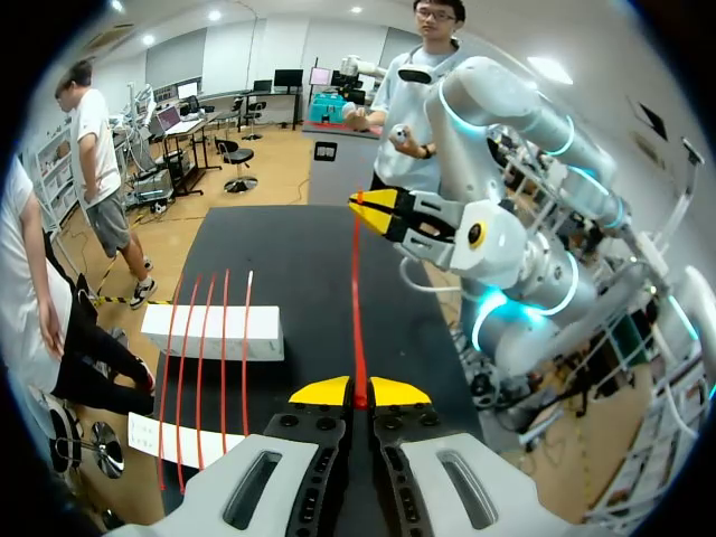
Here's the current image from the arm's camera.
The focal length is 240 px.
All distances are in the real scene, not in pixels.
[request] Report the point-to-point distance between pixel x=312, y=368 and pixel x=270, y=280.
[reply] Roughly 24.4cm
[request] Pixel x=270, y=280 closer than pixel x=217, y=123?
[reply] Yes
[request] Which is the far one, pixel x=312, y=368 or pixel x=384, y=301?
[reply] Pixel x=384, y=301
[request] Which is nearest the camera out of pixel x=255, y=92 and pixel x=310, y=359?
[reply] Pixel x=310, y=359
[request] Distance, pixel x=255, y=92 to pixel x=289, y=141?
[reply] Roughly 138.6cm
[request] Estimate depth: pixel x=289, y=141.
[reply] Roughly 315.2cm
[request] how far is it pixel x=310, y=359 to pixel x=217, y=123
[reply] Roughly 496.5cm
